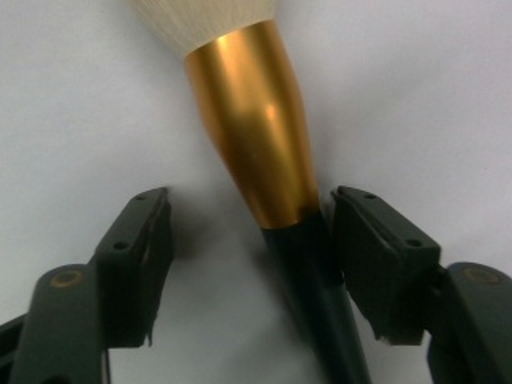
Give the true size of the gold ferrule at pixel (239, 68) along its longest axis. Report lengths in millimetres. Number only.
41
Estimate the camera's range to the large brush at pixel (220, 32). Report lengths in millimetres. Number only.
69
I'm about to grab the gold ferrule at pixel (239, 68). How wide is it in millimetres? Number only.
19
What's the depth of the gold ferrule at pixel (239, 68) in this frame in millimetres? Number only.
66
